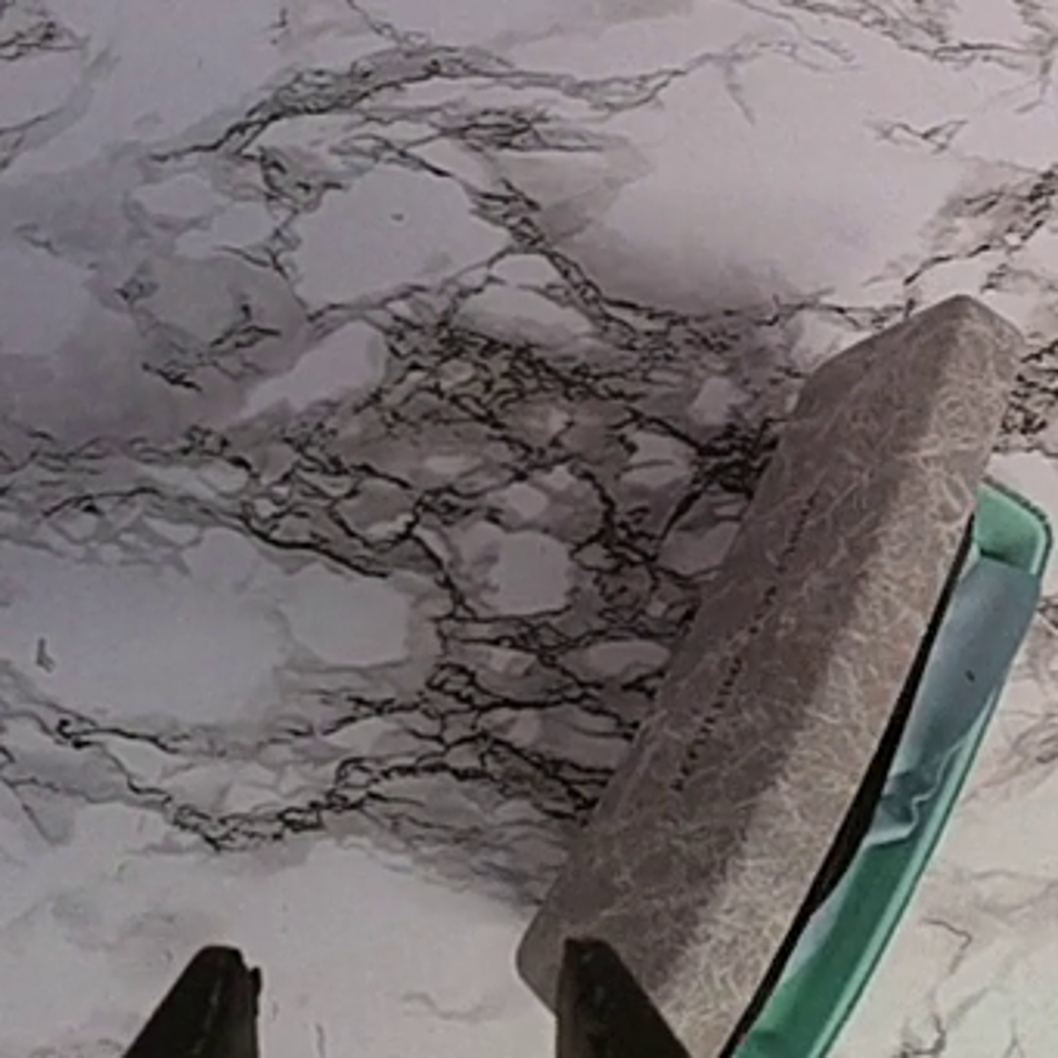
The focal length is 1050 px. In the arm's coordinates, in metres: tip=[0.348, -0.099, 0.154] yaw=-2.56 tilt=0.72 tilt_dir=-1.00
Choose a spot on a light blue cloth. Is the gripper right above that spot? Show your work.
Light blue cloth: pixel (991, 603)
Going straight down, the gripper lands at: (401, 854)
Offset right in the picture ≈ 0.151 m
Offset up in the picture ≈ 0.053 m
Picture right, in the arm's axes = (cos(yaw), sin(yaw)) = (cos(-2.56), sin(-2.56)) = (-0.836, -0.549)
Picture up, in the arm's axes = (-sin(yaw), cos(yaw)) = (0.549, -0.836)
Move = offset right × picture right + offset up × picture up = 0.151 × (-0.836, -0.549) + 0.053 × (0.549, -0.836) = (-0.097, -0.127) m
Goal = tip + move = (0.348, -0.099) + (-0.097, -0.127) = (0.251, -0.226) m
Length of the move = √((-0.097)² + (-0.127)²) = 0.160 m
Lined up (within 0.02 m)? 0.160 ≥ 0.02, so no
